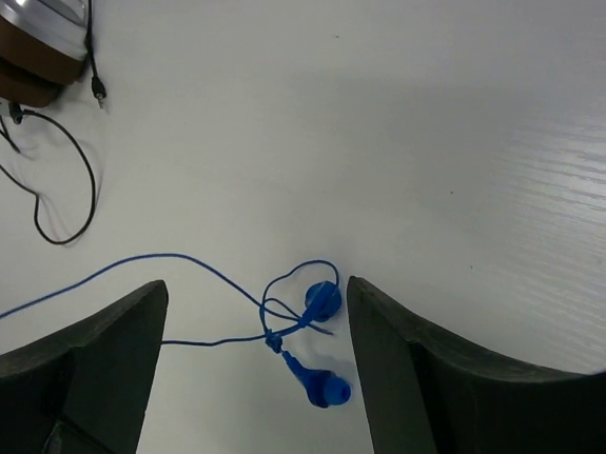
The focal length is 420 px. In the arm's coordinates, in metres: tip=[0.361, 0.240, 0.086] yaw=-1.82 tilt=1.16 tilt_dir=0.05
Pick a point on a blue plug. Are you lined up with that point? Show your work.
Blue plug: at (328, 390)
Spot straight below the gripper: (321, 295)
Error right in the picture: about 0.001 m
Error up in the picture: about -0.042 m
Picture right, in the arm's axes = (cos(yaw), sin(yaw)) = (cos(-1.82), sin(-1.82)) = (-0.247, -0.969)
Picture up, in the arm's axes = (-sin(yaw), cos(yaw)) = (0.969, -0.247)
Move = error right * picture right + error up * picture up = 0.001 * (-0.247, -0.969) + (-0.042) * (0.969, -0.247) = (-0.041, 0.009) m
Target = tip + move = (0.361, 0.240) + (-0.041, 0.009) = (0.320, 0.249) m
Distance to move = sqrt((-0.041)^2 + 0.009^2) = 0.042 m
Lined up (within 0.02 m)? 0.042 >= 0.02, so no
